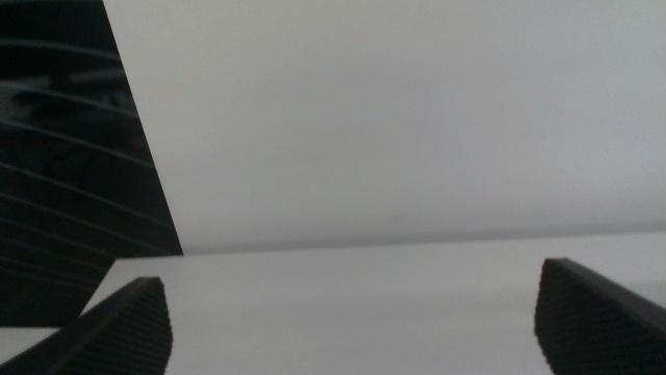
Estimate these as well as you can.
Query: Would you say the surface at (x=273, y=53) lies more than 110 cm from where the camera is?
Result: no
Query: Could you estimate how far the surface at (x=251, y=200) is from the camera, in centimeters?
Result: It's 70.5 cm away.
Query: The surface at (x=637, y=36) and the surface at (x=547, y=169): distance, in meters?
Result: About 0.197 m, straight-line.
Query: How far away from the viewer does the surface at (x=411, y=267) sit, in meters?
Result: 0.639 m.
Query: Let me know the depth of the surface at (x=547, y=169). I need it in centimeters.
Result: 67.6 cm.
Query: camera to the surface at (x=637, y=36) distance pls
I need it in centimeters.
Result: Somewhere near 58.1 cm.
